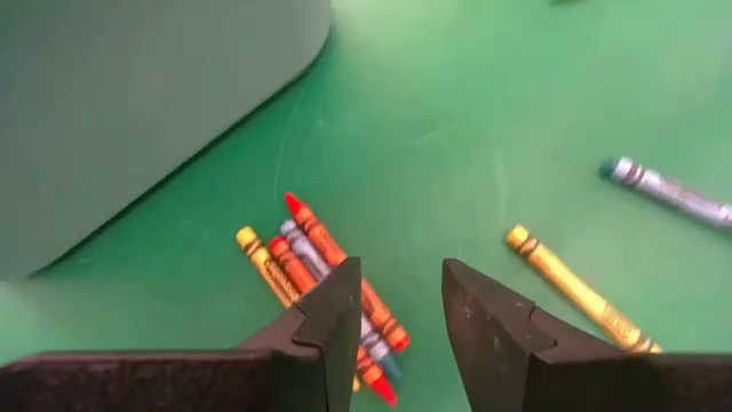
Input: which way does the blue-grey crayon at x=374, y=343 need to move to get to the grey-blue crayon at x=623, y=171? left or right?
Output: Right
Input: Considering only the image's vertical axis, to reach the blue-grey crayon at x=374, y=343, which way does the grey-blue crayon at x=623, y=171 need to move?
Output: Down
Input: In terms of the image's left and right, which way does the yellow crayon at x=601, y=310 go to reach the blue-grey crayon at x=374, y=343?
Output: Left
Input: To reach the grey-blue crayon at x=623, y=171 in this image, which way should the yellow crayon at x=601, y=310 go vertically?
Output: Up
